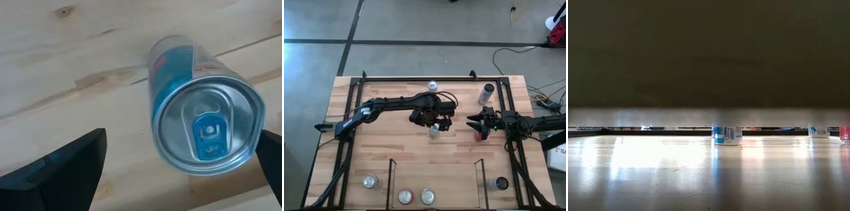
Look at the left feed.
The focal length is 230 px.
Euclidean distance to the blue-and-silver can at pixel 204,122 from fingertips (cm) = 1.8
